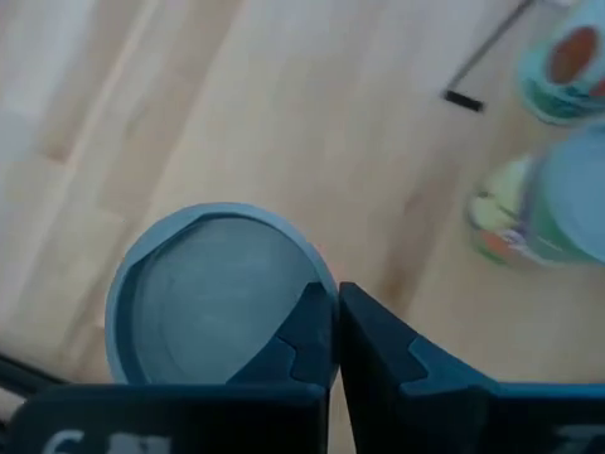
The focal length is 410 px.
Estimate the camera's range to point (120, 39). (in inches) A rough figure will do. Roughly 16 in.
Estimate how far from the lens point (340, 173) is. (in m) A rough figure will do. Point (340, 173) sits about 0.41 m away.
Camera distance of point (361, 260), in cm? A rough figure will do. 40 cm.
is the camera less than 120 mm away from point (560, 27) Nope
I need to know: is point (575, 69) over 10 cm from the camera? Yep
